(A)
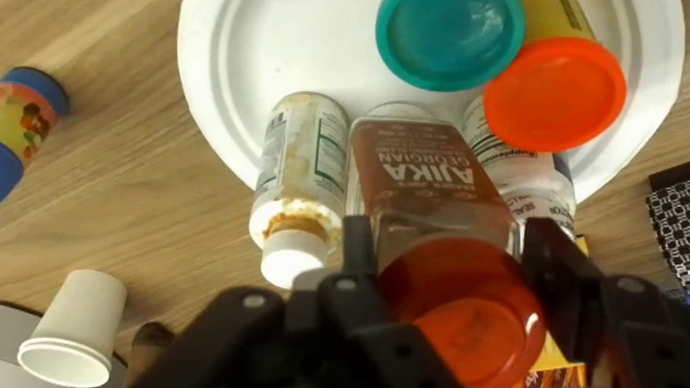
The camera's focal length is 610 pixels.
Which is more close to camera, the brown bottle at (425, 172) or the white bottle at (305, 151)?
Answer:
the brown bottle
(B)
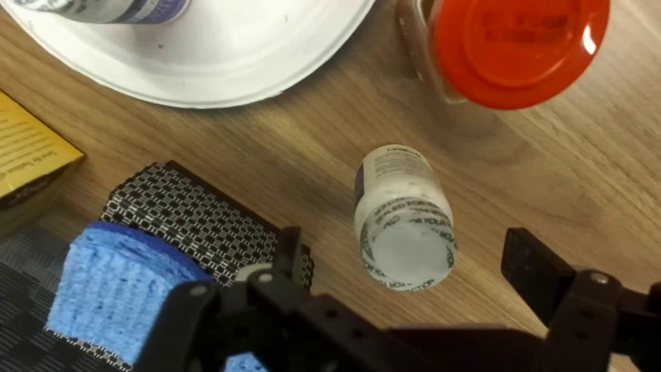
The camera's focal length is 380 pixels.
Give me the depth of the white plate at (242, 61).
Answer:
~20.0 centimetres
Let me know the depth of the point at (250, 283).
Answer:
~11.2 centimetres
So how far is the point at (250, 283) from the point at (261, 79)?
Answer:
~12.0 centimetres
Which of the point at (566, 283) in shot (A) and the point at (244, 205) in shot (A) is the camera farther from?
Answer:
the point at (244, 205) in shot (A)
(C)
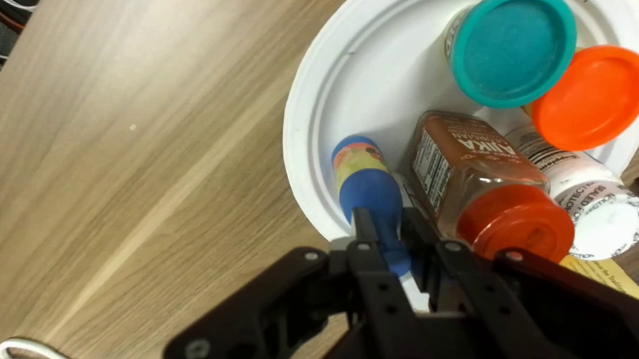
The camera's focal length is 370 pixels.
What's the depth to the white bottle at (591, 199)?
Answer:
~17.0 centimetres
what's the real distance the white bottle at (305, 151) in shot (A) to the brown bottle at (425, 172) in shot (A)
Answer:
~8.7 centimetres
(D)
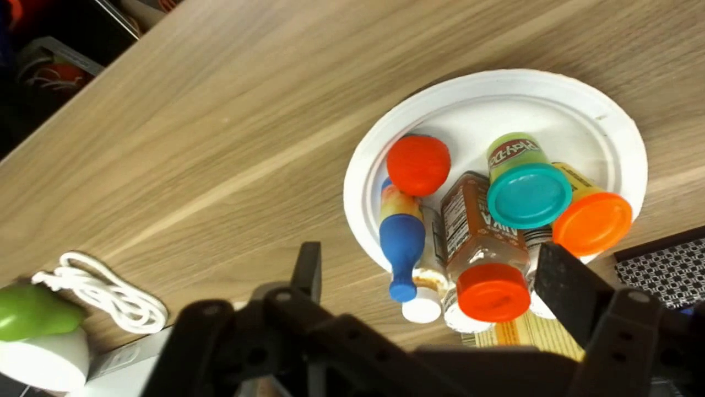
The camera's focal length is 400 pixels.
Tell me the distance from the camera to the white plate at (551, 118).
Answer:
~27.6 centimetres
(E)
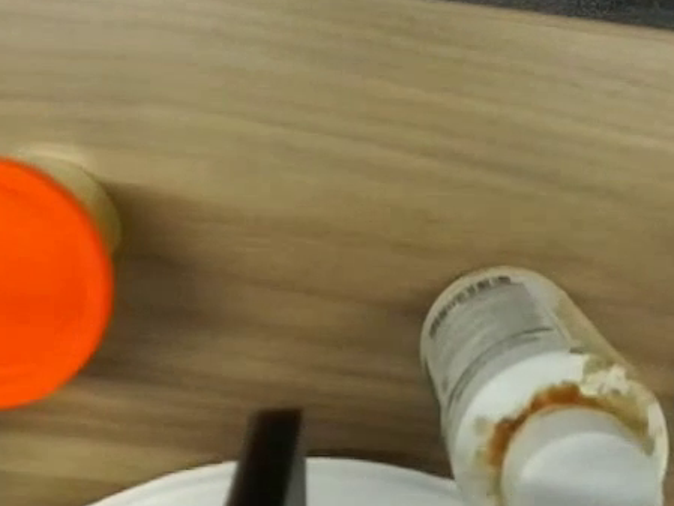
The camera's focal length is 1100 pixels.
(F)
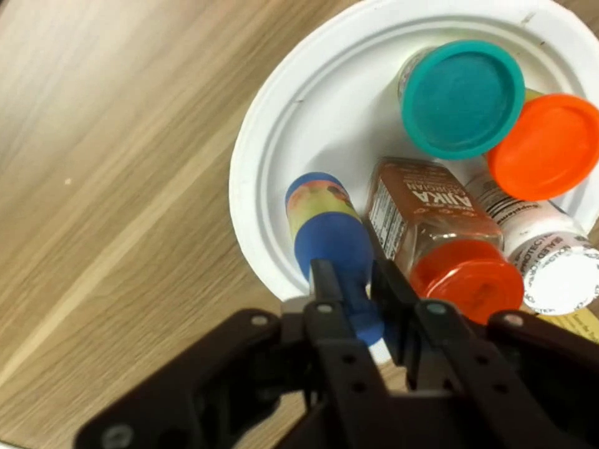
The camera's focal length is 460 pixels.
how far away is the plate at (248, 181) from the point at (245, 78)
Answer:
~5.6 centimetres
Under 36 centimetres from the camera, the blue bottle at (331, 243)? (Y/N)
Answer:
Y
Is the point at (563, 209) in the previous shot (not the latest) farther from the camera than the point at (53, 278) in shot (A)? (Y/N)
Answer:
N
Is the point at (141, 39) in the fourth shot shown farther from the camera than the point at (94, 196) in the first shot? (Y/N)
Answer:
N
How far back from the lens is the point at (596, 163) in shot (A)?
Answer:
~29.7 centimetres
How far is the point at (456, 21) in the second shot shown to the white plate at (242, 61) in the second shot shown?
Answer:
~13.0 centimetres
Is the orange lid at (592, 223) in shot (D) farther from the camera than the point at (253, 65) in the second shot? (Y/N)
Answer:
Y
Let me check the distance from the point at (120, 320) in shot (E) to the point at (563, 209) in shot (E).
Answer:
~11.5 centimetres
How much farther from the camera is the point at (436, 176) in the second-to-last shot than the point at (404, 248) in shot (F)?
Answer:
5.8 centimetres
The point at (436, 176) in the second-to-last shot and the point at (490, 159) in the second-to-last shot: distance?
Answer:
~1.4 centimetres
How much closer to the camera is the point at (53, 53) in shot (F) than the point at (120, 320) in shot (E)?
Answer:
4.8 centimetres
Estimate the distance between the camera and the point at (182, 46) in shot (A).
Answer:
~26.9 centimetres
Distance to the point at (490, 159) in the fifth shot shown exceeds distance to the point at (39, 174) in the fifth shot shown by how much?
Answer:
~5.0 centimetres
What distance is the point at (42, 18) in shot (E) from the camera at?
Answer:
~26.5 centimetres
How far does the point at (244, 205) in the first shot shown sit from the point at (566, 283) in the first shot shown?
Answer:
~26.2 centimetres
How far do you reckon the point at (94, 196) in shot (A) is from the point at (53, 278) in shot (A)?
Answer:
~11.9 centimetres
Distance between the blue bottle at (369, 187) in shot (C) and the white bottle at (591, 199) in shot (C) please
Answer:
~10.2 centimetres
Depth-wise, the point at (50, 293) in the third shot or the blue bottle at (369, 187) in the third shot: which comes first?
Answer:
the blue bottle at (369, 187) in the third shot
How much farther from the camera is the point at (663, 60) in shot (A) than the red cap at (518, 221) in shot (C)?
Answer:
10.6 centimetres
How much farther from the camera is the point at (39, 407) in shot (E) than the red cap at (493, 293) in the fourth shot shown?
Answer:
4.5 centimetres
